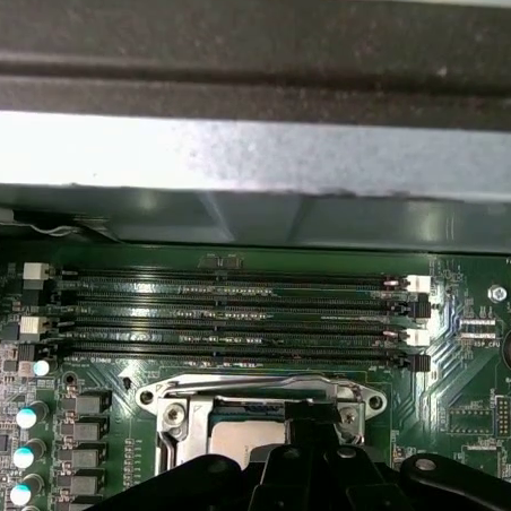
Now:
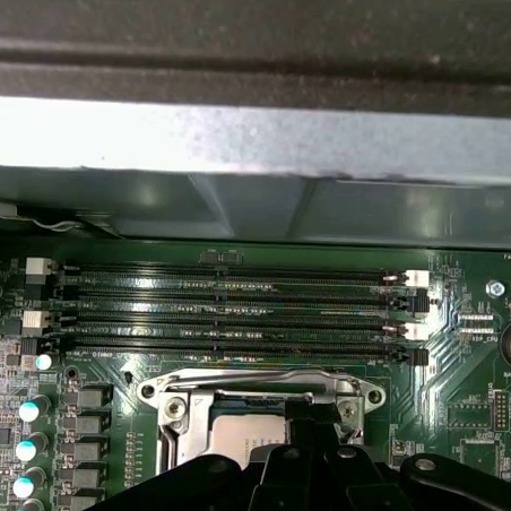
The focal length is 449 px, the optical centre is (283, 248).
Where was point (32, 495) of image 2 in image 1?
[29, 502]
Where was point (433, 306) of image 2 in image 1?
[434, 311]
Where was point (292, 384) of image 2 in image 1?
[292, 391]
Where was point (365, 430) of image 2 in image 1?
[366, 436]
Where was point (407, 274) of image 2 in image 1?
[408, 279]
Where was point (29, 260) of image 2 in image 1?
[27, 265]
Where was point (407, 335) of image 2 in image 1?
[408, 340]
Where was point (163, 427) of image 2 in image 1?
[162, 434]
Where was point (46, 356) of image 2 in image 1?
[44, 362]
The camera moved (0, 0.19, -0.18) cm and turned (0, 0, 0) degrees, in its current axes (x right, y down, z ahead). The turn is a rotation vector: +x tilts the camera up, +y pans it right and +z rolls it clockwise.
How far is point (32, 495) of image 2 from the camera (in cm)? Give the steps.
In image 1: (29, 502)
Lens distortion: small
With the camera's turn undone = (29, 502) rotated by (0, 0, 0) degrees = (29, 502)
Shift in y = 502 - 495 = 7 px, too small to triangulate
Depth: about 17.8 cm
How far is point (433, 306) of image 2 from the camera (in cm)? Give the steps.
In image 1: (434, 311)
Lens distortion: small
With the camera's turn undone = (434, 311) rotated by (0, 0, 0) degrees = (434, 311)
Shift in y = 311 - 306 = 5 px, too small to triangulate
Depth: about 19.2 cm
